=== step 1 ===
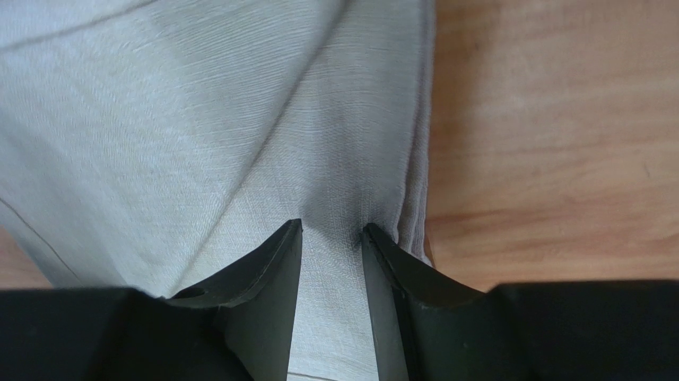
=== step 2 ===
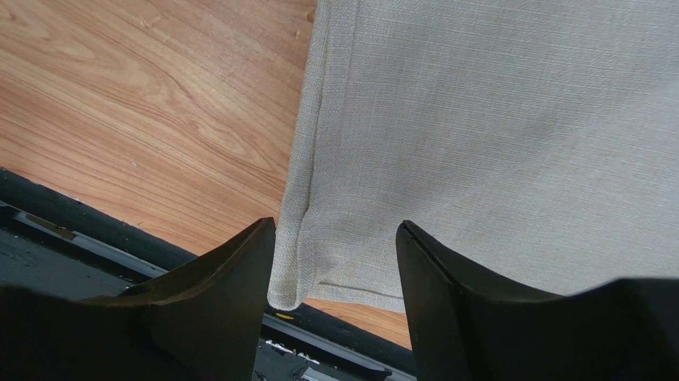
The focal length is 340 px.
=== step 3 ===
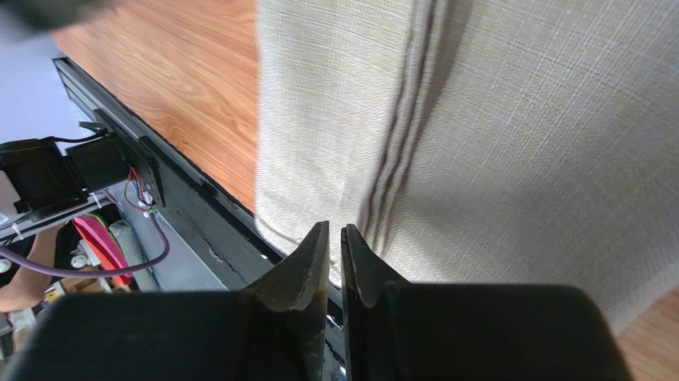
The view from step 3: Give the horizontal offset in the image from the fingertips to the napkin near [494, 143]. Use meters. right: 0.051
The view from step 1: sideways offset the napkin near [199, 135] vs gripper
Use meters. left: 0.058
